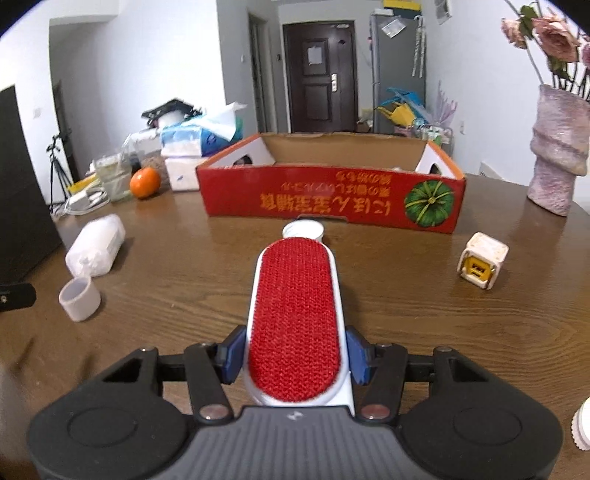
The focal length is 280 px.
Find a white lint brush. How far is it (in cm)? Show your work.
Location: (295, 317)
Opposite edges: (246, 331), (344, 321)
Span in pixels = sqrt((344 - 246)^2 + (331 - 321)^2) = 99 px
True span: about 4.8 cm
Depth = focal length * true span / span in pixels = 280 * 4.8 / 99 = 13.6 cm
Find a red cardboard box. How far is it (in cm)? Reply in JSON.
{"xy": [331, 195], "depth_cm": 30.1}
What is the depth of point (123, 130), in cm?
260.2
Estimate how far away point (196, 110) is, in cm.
48.3
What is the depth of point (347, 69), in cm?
355.7
